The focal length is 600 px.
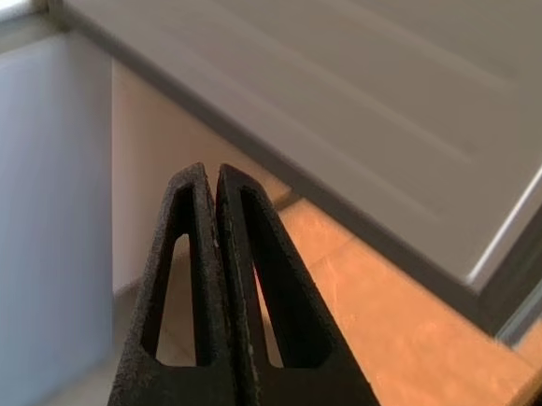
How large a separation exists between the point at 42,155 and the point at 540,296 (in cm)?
59.6

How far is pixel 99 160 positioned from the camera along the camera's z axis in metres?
0.85

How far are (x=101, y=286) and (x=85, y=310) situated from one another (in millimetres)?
57

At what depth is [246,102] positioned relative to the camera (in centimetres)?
51.0

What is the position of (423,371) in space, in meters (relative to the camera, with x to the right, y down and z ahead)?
(0.315, 0.356, 1.357)

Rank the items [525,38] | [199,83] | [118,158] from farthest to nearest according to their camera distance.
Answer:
[118,158], [199,83], [525,38]

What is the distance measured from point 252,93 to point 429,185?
16.0 cm

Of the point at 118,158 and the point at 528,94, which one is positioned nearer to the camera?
the point at 528,94

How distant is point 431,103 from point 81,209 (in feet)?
2.04

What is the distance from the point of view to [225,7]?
0.48 m

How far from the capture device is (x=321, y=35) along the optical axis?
0.43 meters

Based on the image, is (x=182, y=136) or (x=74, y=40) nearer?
(x=74, y=40)

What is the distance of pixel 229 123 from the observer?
0.54 m

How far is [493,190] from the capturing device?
40.1cm

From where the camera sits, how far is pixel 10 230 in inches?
31.39

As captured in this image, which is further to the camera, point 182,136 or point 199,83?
point 182,136

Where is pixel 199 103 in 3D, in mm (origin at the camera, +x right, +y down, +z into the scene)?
(-67, -93, 553)

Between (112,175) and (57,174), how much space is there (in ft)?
0.35

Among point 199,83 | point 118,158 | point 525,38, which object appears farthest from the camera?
point 118,158

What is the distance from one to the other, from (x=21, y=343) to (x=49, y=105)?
459 mm

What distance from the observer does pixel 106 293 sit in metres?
1.07

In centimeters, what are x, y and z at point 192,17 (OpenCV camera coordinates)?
(-6.8, -15.8, 50.7)

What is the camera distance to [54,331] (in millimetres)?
1020
